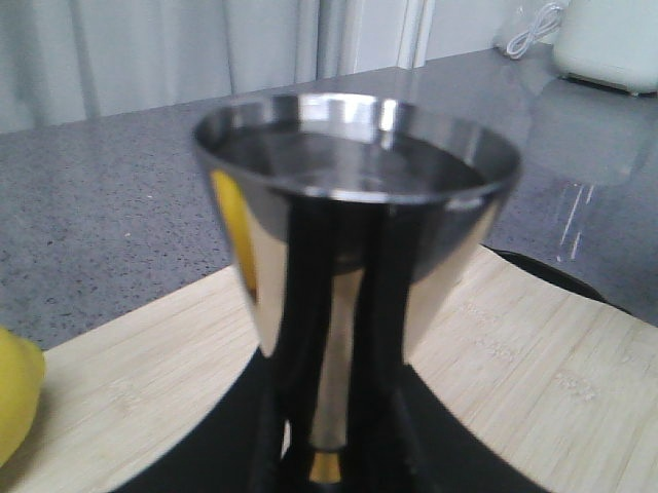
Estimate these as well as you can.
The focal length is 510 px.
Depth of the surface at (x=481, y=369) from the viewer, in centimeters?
26 centimeters
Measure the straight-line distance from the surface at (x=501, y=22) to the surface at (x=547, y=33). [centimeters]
10 centimeters
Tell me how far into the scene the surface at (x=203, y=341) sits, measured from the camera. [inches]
10 inches
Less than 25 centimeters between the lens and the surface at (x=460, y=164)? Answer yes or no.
yes
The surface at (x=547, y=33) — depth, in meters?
1.02 meters
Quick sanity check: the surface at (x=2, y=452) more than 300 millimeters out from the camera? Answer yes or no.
no
